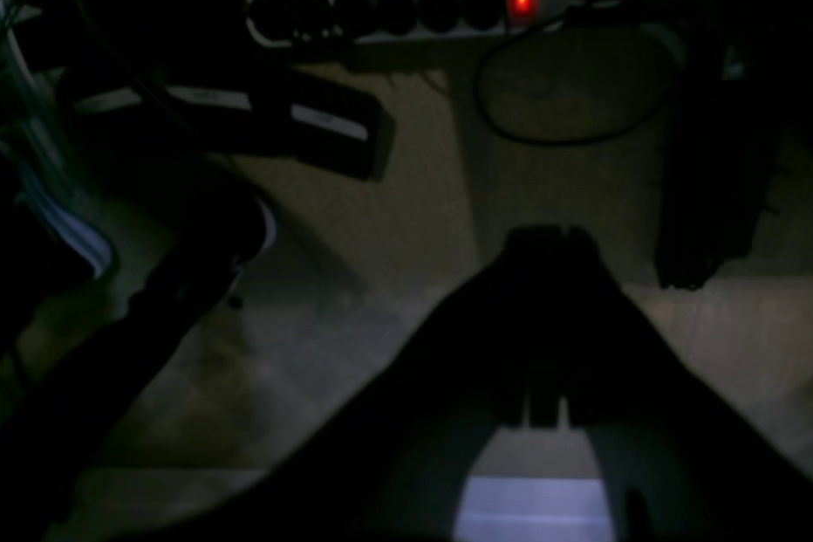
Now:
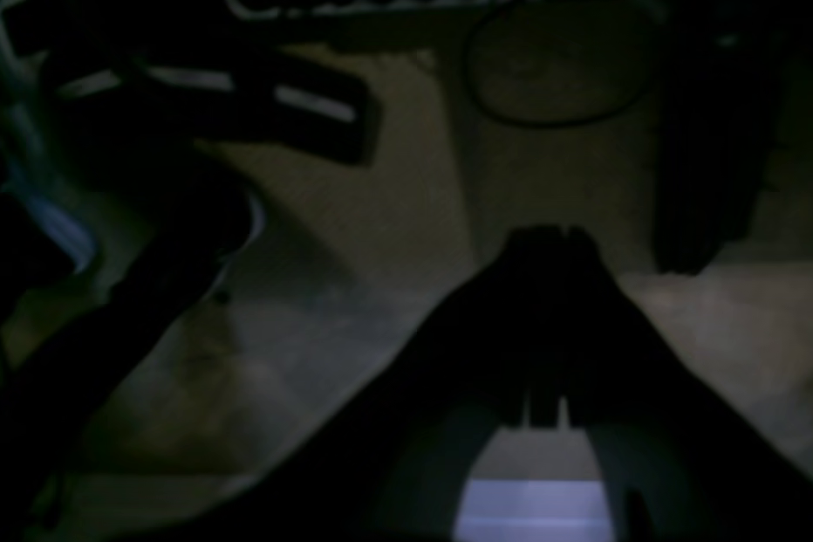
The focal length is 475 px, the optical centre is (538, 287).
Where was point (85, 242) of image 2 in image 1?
[102, 249]
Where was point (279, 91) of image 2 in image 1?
[294, 109]
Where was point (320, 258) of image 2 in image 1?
[331, 266]
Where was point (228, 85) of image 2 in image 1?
[246, 105]
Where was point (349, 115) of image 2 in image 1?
[362, 134]
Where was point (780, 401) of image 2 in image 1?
[776, 406]
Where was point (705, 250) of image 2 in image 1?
[707, 266]
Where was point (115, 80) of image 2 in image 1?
[135, 98]
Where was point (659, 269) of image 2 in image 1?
[662, 282]
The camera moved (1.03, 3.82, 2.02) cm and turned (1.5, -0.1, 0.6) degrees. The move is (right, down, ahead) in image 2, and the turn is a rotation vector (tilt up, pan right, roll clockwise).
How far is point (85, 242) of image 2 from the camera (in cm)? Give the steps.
Same point in image 1: (102, 249)
Lens distortion: small
Without the rotation = (102, 249) rotated by (-1.5, 0.1, -0.6) degrees = (104, 266)
Disparity in y = 266 − 242 = 24 px
Pixels from centre = 266 − 287 = -21 px
Depth = (focal length × move down − pixels from centre × move ahead) ÷ disparity = (475 × 3.82 − (-21) × 2.02) ÷ 24 = (1814.5 − (-42.42)) ÷ 24 = 1856.92 ÷ 24 = 77.4 cm
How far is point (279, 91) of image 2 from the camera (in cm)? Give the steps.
Same point in image 1: (294, 109)
Lens distortion: small
Without the rotation = (294, 109) rotated by (-1.5, 0.1, -0.6) degrees = (296, 126)
Disparity in y = 126 − 91 = 35 px
Pixels from centre = 126 − 287 = -161 px
Depth = (focal length × move down − pixels from centre × move ahead) ÷ disparity = (475 × 3.82 − (-161) × 2.02) ÷ 35 = (1814.5 − (-325.22)) ÷ 35 = 2139.72 ÷ 35 = 61.1 cm
